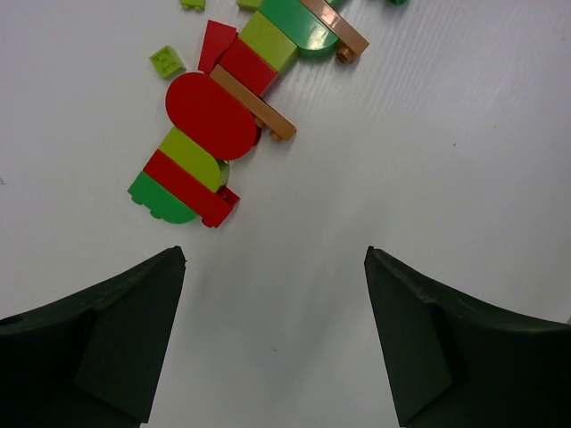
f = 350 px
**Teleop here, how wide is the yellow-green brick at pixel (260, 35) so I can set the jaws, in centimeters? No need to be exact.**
about 2 cm

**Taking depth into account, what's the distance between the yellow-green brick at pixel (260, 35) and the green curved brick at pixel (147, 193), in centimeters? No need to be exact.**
about 13 cm

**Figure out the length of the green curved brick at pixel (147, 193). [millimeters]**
about 43 mm

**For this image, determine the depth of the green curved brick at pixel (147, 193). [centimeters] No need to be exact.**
about 24 cm

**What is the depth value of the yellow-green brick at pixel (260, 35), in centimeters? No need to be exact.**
about 21 cm

